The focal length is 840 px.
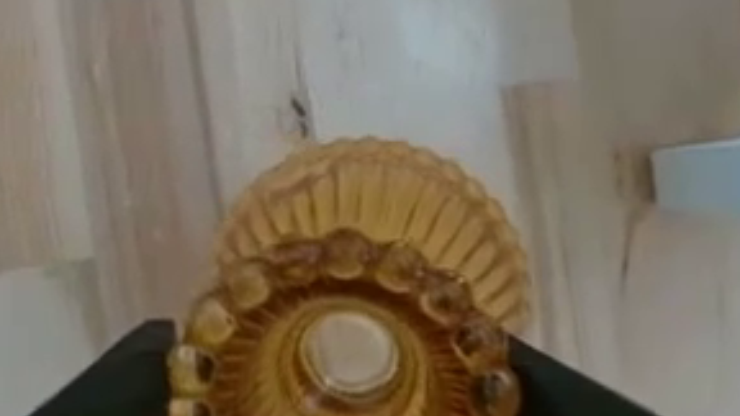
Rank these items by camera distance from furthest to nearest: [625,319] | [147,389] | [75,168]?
[625,319] > [75,168] > [147,389]

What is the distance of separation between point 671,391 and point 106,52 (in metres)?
0.171

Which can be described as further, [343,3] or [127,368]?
[343,3]

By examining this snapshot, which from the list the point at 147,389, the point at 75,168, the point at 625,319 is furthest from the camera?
the point at 625,319

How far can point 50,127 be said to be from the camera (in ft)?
0.675

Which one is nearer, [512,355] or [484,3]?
[512,355]

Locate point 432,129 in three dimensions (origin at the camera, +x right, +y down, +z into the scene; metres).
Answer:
(0.015, -0.020, 0.219)

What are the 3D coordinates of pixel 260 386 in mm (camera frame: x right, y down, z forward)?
(-13, 20, 93)

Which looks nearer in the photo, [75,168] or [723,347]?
[75,168]

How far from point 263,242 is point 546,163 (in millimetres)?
141

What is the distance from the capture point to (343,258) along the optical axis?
0.092 metres

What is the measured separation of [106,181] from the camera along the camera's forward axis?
20.8cm

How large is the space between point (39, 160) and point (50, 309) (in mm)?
39

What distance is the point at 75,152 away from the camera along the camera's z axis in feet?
0.679

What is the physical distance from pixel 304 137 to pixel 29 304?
84mm

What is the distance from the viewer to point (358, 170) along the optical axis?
10.1 cm

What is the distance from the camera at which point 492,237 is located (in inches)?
3.96

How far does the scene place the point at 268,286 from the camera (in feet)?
0.297

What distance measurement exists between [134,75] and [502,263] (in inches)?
5.43

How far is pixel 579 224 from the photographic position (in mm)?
225

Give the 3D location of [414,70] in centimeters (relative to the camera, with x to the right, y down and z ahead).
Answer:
(1.1, -3.5, 21.8)

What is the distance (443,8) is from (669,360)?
109mm

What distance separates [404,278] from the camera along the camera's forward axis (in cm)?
9.3
